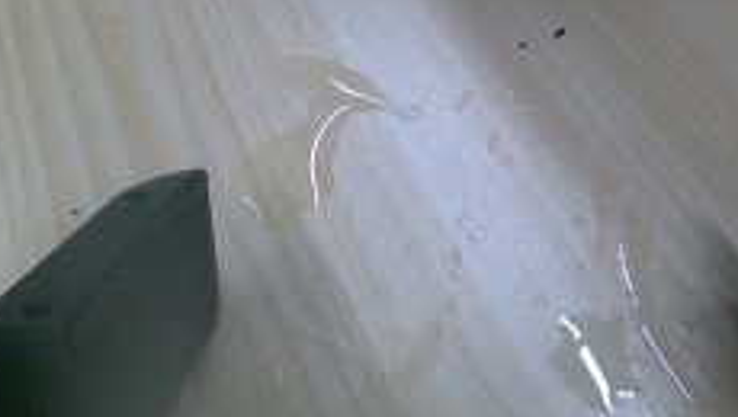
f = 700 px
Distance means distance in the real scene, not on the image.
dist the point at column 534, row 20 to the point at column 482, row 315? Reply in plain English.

Straight line: 57mm.

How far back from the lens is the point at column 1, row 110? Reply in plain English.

125mm from the camera.

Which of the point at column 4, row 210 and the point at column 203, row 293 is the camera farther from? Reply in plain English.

the point at column 4, row 210

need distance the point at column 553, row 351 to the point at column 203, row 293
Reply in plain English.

approx 49mm

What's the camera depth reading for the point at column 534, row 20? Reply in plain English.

Estimated at 124mm.

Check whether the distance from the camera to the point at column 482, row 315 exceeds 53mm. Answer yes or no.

Yes

